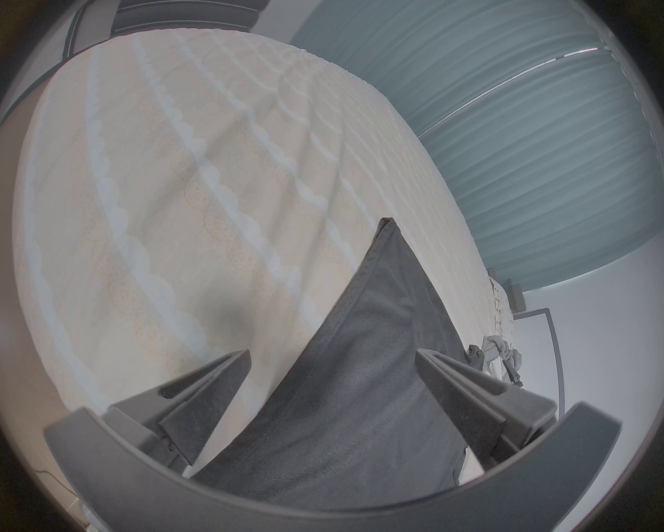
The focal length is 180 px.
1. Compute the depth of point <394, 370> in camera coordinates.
About 0.178 meters
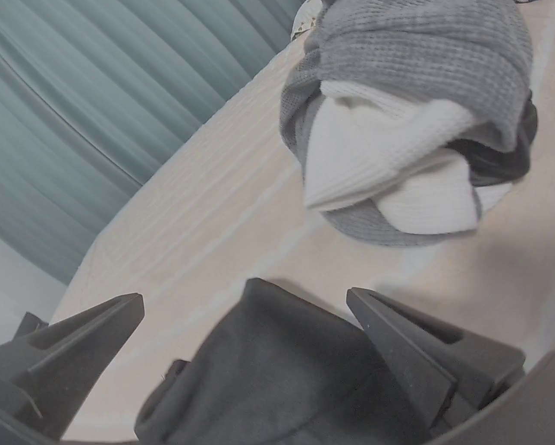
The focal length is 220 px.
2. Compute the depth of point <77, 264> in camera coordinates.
About 1.625 meters
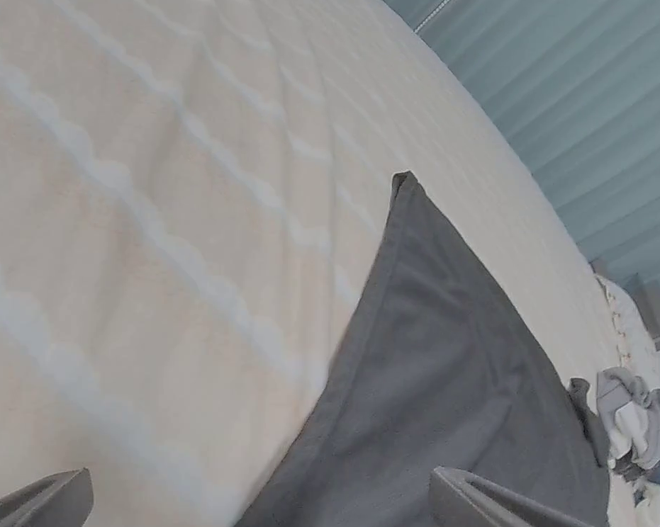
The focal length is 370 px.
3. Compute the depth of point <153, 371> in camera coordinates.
About 0.133 meters
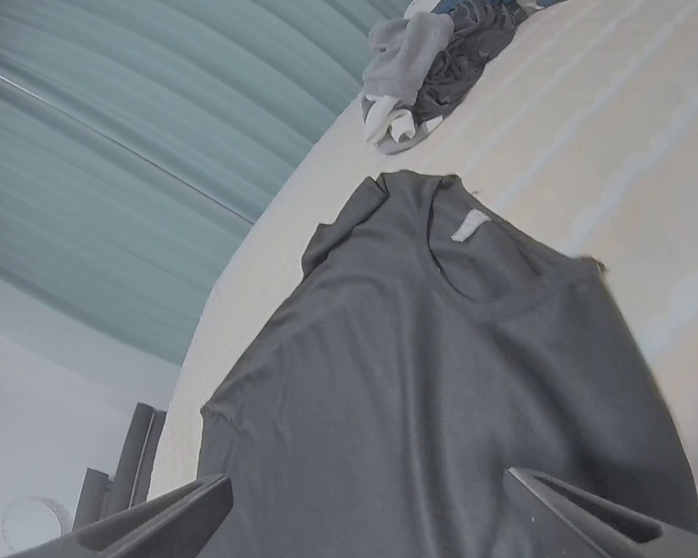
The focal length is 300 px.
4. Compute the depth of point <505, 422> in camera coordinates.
About 0.128 meters
